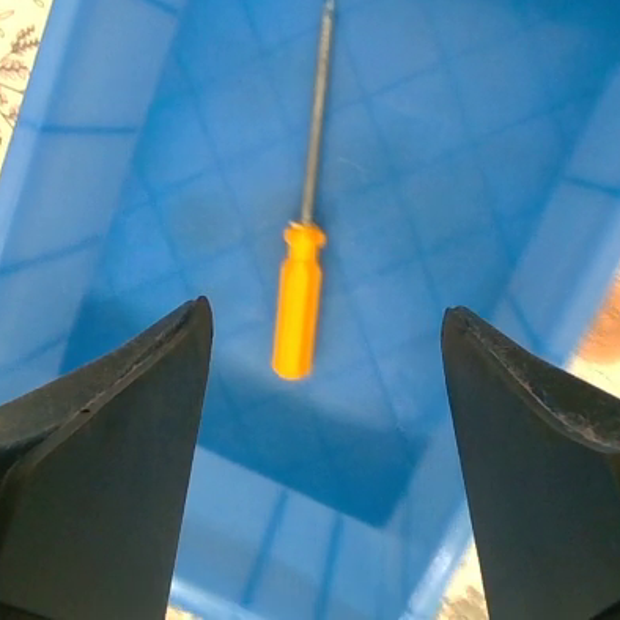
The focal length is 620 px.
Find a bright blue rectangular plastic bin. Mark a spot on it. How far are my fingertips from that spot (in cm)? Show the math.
Where the fingertips would meet: at (324, 319), depth ≈ 14.9 cm
Bright blue rectangular plastic bin: at (109, 70), depth ≈ 23.4 cm
Ahead = object depth − fingertip depth = 23.4 − 14.9 = 8.5 cm
Right of the fingertips ≈ -8.3 cm
Down from the fingertips ≈ -8.4 cm
Straight-line distance = √(ahead² + right² + down²) = √(8.5² + (-8.3)² + (-8.4)²) = 14.5 cm
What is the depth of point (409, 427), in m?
0.289
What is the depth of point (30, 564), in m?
0.065
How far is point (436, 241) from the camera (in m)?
0.274
